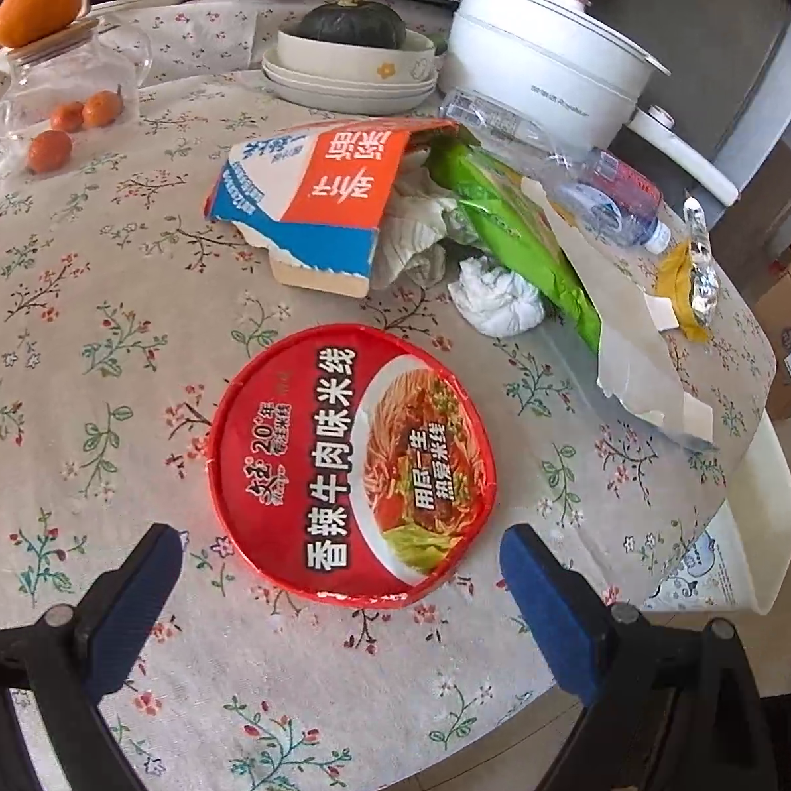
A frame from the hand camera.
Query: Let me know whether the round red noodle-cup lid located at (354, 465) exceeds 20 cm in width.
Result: Nope.
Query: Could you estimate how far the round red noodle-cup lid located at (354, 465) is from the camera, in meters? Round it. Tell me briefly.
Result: The camera is separated from the round red noodle-cup lid located at (354, 465) by 0.16 m.
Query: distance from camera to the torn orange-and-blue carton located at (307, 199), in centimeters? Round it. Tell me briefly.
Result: The torn orange-and-blue carton located at (307, 199) sits 18 cm from the camera.
